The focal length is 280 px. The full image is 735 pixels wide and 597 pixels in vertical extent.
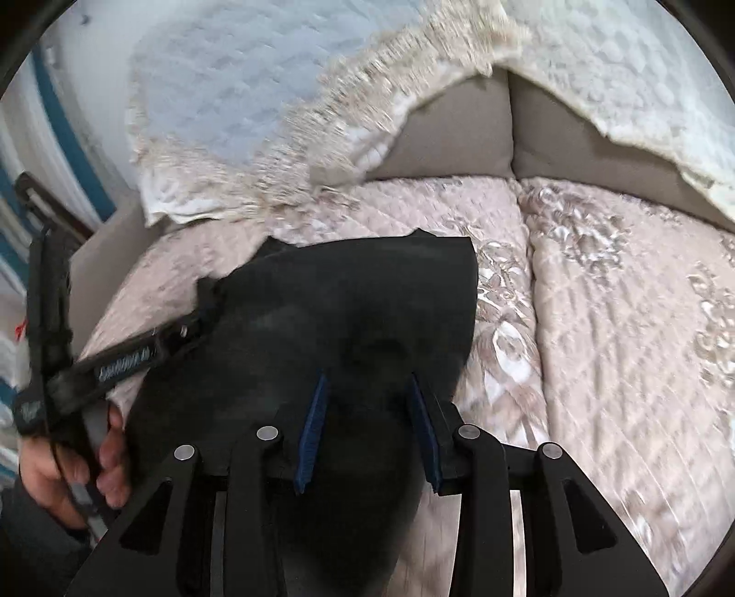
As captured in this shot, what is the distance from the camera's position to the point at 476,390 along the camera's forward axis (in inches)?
6.18

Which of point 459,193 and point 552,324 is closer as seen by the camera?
point 552,324

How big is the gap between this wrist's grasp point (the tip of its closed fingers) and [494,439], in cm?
6.9

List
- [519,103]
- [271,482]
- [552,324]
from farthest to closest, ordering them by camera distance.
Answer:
[519,103]
[552,324]
[271,482]

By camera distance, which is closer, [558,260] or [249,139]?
[558,260]

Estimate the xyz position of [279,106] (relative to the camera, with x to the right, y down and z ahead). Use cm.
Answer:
(-11.0, -25.2, 27.7)

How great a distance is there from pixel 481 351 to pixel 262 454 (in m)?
0.150

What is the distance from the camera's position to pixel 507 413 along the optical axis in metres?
0.143

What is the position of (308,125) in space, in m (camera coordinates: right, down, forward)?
(-0.072, -0.223, 0.291)

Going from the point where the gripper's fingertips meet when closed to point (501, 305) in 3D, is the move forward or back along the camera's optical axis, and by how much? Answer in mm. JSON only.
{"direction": "forward", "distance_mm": 64}

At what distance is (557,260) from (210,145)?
18.81 inches

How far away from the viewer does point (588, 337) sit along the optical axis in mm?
154

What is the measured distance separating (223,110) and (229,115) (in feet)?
0.053

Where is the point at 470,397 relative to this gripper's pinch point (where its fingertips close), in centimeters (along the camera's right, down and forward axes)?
(6.2, 1.9, 2.5)

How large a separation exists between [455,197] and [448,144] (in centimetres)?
9.2

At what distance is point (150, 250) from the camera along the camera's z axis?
42.4 centimetres

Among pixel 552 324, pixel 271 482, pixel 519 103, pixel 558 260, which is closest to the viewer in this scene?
pixel 271 482

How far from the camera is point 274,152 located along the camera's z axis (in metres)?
0.324

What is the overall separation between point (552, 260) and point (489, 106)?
233 millimetres

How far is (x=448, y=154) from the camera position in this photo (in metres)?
0.326

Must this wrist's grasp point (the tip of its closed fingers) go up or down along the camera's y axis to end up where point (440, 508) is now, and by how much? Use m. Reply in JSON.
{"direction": "down", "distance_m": 0.071}

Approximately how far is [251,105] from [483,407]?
0.421 m

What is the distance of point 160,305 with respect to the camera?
275 millimetres

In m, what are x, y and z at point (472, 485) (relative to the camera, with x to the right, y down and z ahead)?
(0.026, 0.044, 0.055)

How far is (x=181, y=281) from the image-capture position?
0.299m

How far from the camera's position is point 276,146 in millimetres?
317

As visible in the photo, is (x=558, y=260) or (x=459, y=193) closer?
(x=558, y=260)
